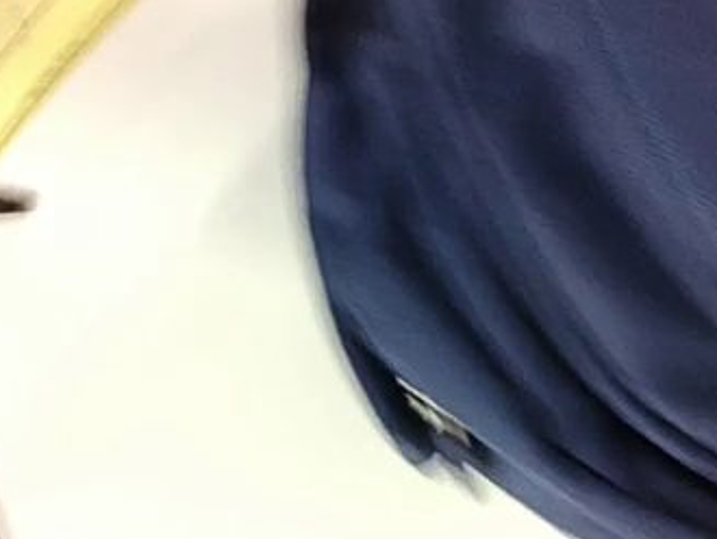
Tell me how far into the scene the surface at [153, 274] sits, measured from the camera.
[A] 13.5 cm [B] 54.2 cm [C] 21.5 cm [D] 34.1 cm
D

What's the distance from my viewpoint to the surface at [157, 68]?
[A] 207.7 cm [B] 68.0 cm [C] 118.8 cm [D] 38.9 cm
D

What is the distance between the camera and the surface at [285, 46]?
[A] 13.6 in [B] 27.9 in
A

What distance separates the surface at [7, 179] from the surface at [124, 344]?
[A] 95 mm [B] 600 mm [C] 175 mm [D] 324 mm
C

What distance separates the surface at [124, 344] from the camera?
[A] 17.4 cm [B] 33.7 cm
B

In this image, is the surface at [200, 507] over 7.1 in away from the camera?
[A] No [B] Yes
B

